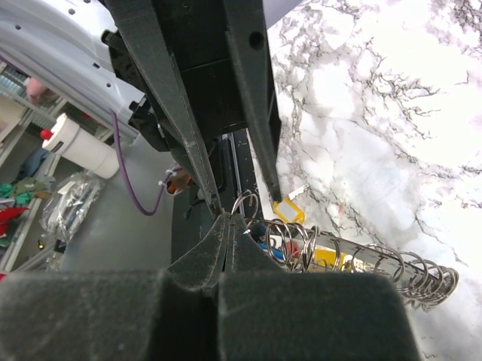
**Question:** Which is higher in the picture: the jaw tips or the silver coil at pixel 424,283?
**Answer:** The jaw tips are higher in the picture.

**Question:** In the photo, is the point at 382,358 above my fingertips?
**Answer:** No.

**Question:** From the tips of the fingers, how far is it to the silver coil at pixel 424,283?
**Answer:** About 15.5 cm straight-line.

